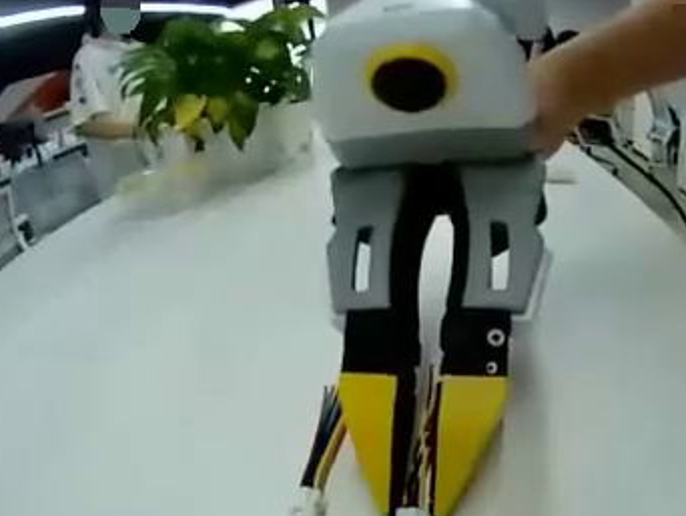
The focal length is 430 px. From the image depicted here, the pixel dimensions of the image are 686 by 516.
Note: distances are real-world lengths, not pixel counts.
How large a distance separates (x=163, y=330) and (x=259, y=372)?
111 mm

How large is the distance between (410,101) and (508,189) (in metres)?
0.05

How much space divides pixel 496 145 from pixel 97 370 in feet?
0.92

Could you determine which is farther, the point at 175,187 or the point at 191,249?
the point at 175,187

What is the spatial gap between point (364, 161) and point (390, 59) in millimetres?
51

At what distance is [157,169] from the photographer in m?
0.65

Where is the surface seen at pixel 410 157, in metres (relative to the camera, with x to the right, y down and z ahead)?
(0.025, -0.041, 0.164)

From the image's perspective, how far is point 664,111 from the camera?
3.00 m

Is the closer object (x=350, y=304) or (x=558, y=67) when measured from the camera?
(x=350, y=304)

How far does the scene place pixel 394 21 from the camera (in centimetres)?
12.2

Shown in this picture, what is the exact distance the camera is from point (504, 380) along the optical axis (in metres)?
0.12

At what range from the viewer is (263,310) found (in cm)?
28.3

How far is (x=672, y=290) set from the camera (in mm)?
218

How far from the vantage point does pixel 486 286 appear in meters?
0.14

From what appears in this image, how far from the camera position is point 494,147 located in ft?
0.49

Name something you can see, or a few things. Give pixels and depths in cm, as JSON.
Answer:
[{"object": "large white desk", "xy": [77, 456], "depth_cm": 18.1}, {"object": "potted green plant", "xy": [223, 75], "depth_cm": 59.2}]

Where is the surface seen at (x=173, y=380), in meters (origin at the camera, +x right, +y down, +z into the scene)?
(-0.102, 0.066, 0.228)

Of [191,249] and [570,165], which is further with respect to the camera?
[570,165]
